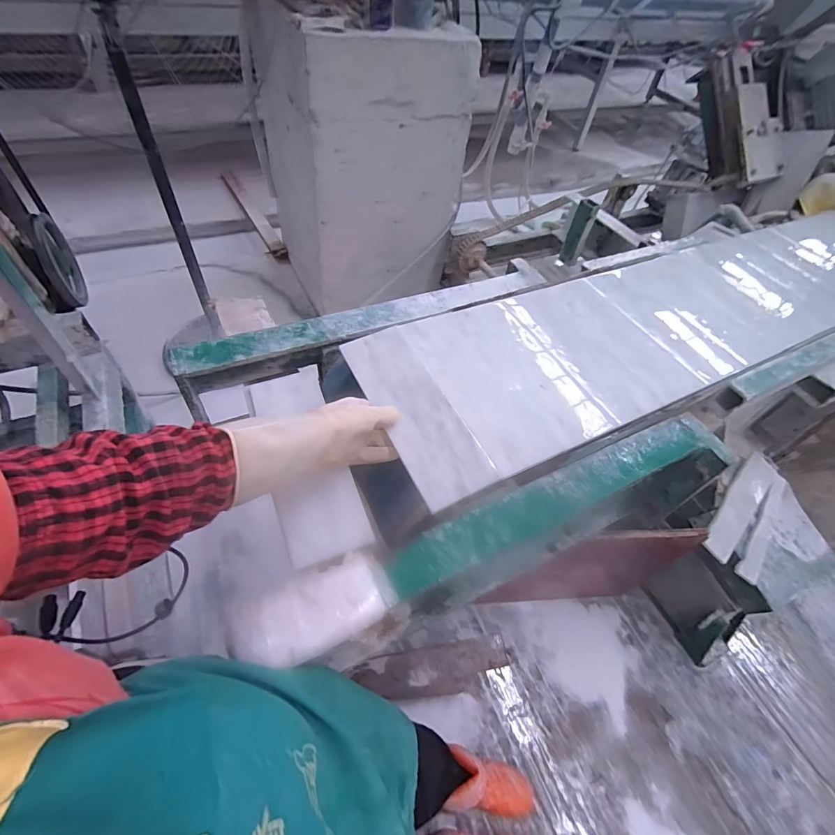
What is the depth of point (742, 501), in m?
0.959
